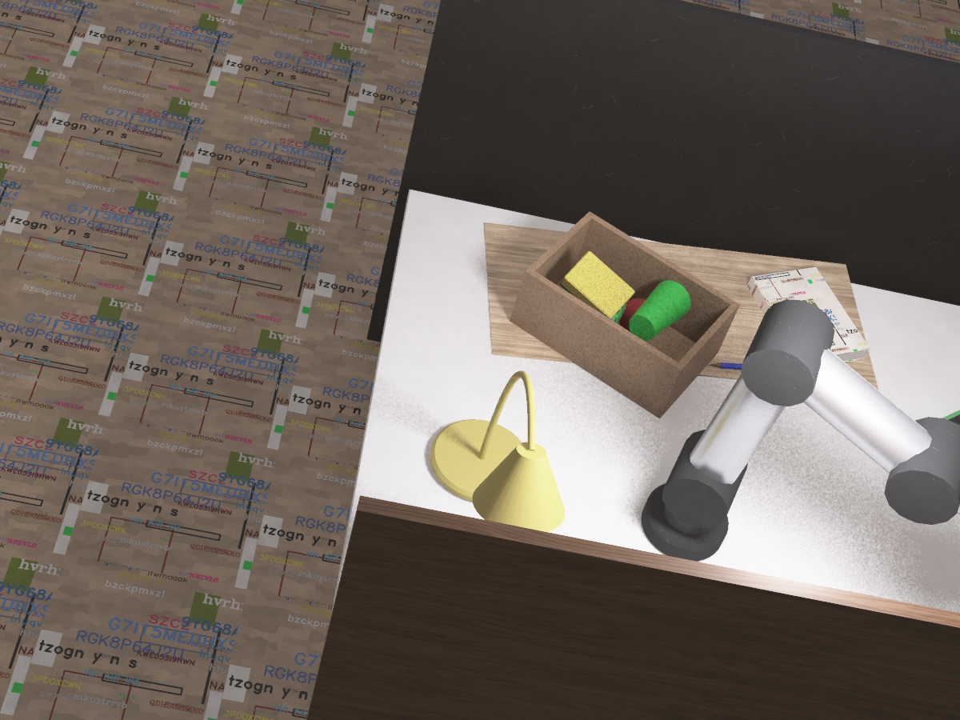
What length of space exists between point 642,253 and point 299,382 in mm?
1086

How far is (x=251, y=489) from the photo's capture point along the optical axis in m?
3.383

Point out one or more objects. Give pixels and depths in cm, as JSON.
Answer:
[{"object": "sponge", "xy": [597, 286], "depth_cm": 268.1}]

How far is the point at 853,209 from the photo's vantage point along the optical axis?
3309 mm

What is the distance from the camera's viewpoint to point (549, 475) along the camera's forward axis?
2.191 meters

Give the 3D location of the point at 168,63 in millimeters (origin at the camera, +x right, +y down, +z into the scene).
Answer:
(-789, -751, 4206)

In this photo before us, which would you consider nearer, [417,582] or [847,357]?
[417,582]

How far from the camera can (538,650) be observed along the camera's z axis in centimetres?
191.4

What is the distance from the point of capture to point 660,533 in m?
2.487

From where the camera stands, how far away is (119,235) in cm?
377.8

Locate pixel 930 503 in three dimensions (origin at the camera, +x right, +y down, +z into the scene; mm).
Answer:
(598, 191, 2207)

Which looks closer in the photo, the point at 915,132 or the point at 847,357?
the point at 847,357

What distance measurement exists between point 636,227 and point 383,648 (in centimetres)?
163.6

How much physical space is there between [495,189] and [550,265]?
25.68 inches

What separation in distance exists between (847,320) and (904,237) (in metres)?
0.542

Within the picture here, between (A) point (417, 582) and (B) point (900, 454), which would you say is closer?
(A) point (417, 582)

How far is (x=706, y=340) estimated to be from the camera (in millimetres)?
2650

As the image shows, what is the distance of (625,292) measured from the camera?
2.686 meters
